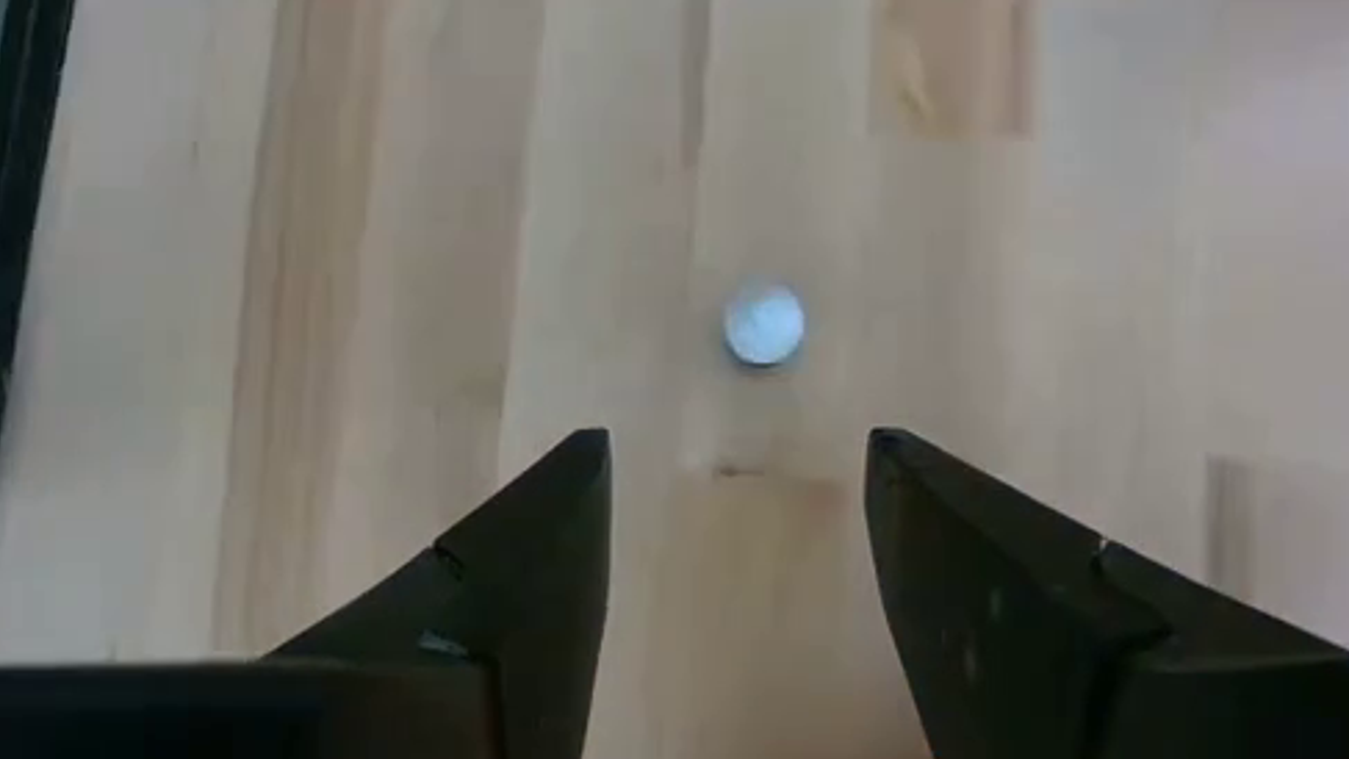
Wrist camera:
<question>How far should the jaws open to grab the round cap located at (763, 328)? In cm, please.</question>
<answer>2.1 cm</answer>
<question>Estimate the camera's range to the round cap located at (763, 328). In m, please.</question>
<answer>0.231 m</answer>
